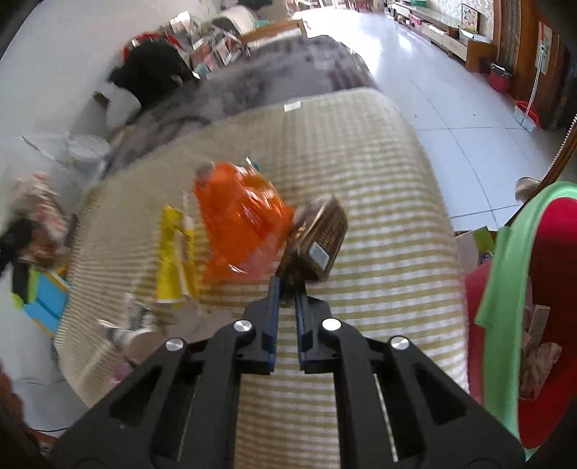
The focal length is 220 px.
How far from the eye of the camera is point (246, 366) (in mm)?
66

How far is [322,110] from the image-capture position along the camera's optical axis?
257 mm

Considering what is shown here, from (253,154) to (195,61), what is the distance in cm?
115.3

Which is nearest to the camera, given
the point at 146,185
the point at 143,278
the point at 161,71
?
the point at 143,278

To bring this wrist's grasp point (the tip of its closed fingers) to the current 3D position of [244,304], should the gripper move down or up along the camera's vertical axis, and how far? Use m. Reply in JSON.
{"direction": "down", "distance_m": 0.031}

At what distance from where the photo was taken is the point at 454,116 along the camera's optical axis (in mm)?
1023

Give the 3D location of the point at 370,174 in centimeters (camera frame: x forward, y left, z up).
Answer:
(19.5, -7.9, 4.9)

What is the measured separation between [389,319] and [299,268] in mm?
85

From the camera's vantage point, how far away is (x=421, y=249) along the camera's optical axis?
0.498 ft

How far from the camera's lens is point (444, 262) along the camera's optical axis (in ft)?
0.464

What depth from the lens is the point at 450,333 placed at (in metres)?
0.116

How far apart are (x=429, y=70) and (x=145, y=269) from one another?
231.7 cm

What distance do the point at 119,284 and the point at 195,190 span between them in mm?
211

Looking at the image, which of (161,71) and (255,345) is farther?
(161,71)

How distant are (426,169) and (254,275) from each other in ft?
0.646

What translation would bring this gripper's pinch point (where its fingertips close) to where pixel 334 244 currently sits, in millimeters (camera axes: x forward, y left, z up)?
(5, -28, 26)

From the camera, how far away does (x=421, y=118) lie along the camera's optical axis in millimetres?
1102

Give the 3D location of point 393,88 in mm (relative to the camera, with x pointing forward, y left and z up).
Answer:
(1299, -808, 1042)

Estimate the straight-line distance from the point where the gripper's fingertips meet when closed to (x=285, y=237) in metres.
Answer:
0.046

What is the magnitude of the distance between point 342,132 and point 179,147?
0.278 meters

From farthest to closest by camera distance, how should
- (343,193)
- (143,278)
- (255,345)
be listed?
(143,278), (343,193), (255,345)

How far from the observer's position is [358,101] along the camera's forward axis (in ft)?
0.806

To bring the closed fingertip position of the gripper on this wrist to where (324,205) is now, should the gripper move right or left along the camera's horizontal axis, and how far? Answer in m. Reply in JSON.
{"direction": "right", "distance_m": 0.023}

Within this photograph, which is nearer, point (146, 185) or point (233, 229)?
point (233, 229)

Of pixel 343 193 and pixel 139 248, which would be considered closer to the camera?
pixel 343 193

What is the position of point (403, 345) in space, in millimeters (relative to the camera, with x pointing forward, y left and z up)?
(61, -41, -41)

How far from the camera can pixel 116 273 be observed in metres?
0.264
